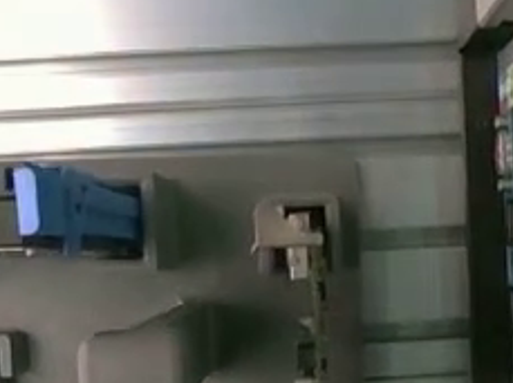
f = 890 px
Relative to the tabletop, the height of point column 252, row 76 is 0.0 cm.
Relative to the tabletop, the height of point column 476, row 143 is 1.6 cm.
